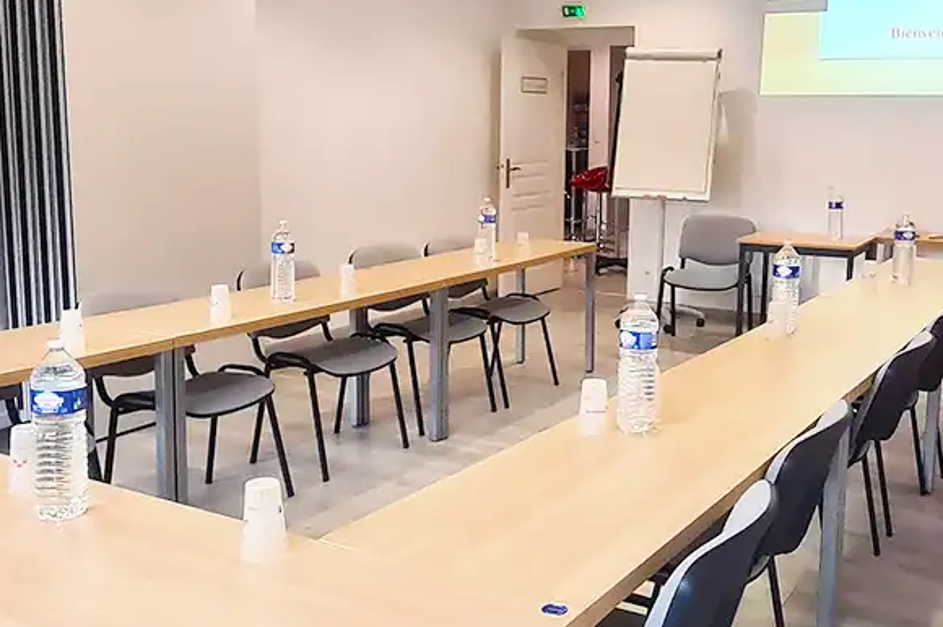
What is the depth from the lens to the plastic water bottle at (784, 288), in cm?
360.5
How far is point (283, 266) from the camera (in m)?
4.168
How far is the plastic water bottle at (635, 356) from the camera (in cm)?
242.2
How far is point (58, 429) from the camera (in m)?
1.908
